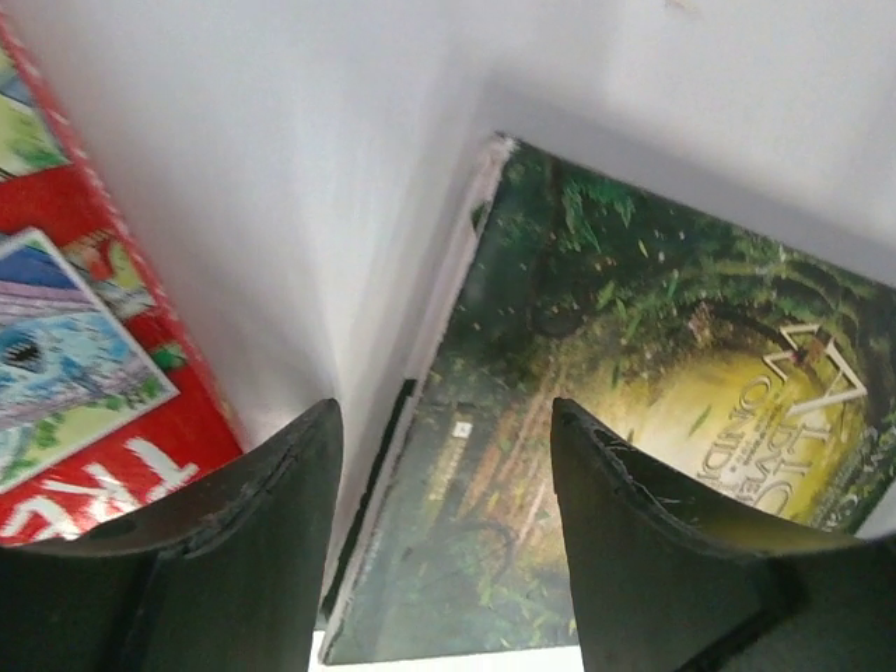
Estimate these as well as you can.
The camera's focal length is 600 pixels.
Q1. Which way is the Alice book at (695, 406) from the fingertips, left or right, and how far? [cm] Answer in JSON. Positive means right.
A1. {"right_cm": 7.5}

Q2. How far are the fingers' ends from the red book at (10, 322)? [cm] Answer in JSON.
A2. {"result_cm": 9.0}

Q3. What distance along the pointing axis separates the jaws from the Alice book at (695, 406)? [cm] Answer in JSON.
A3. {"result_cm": 1.7}

